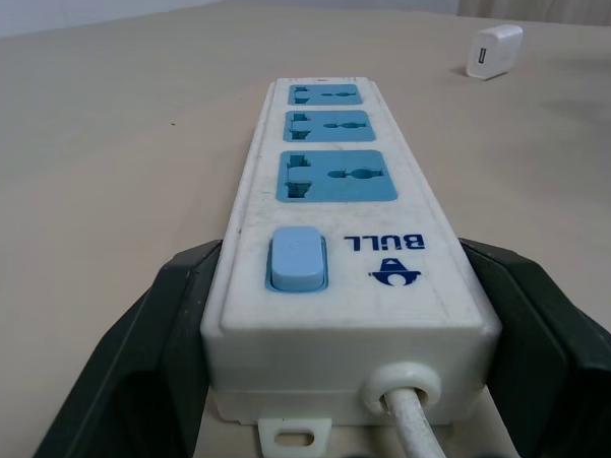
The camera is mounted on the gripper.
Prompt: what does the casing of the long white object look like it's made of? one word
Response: Plastic

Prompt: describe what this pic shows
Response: A white Bull power strip with blue sockets and a blue switch sits between two black gripper fingers on a beige surface, with a small white adapter farther back.

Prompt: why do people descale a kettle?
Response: To remove mineral buildup

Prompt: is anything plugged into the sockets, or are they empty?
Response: They're all empty

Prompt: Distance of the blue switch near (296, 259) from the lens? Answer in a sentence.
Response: The z-distance from the camera to the blue switch near (296, 259) is 81 mm.

